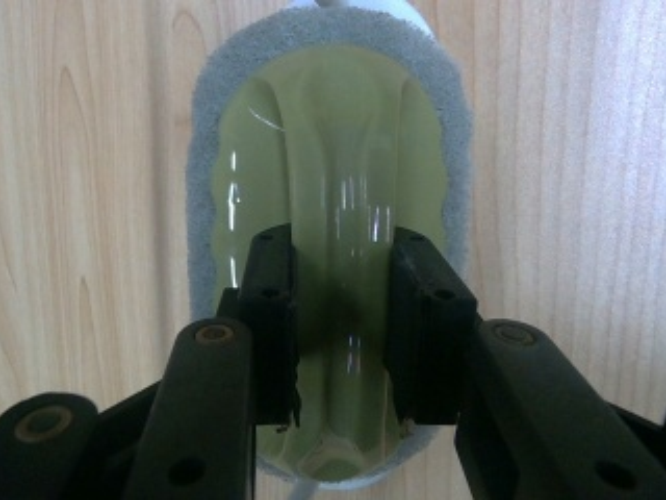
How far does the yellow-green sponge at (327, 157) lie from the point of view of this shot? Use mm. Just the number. 93
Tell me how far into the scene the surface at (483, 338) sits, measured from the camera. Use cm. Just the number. 7.4
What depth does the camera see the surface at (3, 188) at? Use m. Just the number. 0.213
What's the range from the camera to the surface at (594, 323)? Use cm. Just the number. 15.5
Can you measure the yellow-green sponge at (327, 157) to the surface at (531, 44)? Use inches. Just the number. 3.7
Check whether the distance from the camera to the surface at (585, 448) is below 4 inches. Yes
